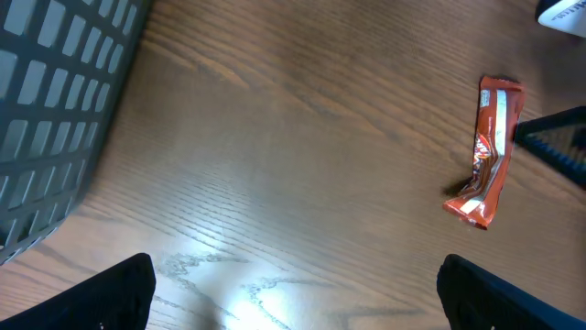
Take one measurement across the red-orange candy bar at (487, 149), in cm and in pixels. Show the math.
Real span ≈ 17.1 cm
Edges: (465, 222), (508, 81)
Apparent span = √((508 - 465)² + (222 - 81)²) = 147 px
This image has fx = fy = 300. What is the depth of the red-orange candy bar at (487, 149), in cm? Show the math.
Distance = focal length × real span / apparent span = 300 × 17.1 / 147 = 34.9 cm
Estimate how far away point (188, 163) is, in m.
0.325
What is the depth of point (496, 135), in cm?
33.3
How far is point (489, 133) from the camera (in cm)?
33.6
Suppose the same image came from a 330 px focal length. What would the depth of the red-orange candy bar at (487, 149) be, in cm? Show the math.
Distance = focal length × real span / apparent span = 330 × 17.1 / 147 = 38.4 cm
